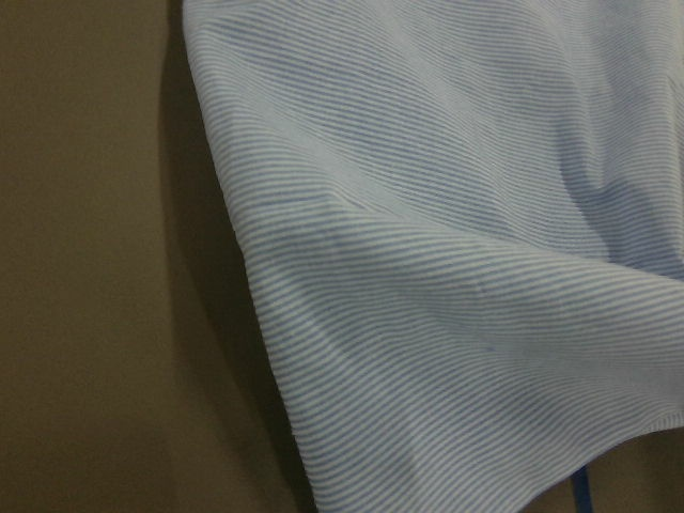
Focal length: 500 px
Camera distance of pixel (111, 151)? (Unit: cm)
Approximately 17.7 cm.
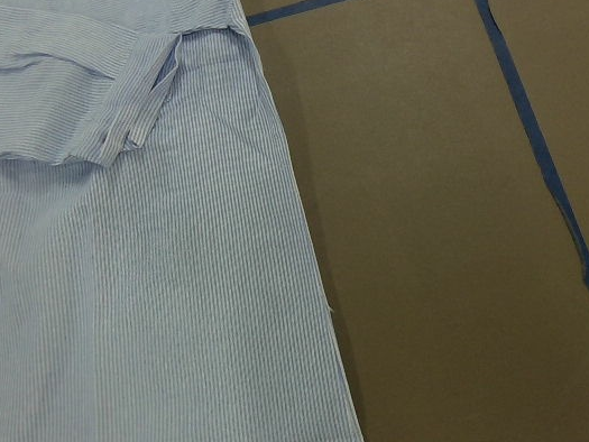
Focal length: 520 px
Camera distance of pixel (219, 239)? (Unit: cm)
Approximately 35.4 cm.
